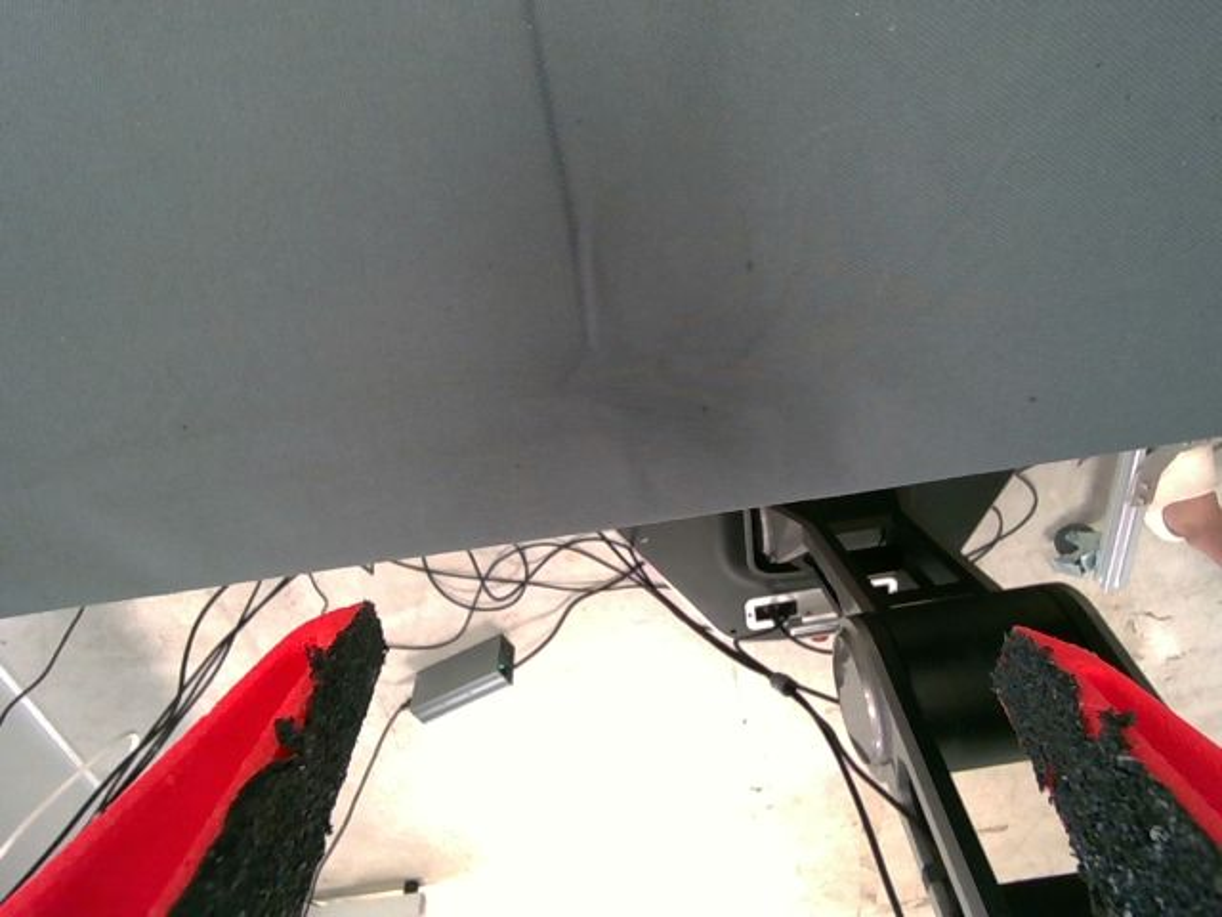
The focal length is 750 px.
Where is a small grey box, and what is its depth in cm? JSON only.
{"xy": [472, 673], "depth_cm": 141.5}
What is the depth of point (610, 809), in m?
1.79
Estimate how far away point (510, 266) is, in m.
0.20
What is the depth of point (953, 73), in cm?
18.7
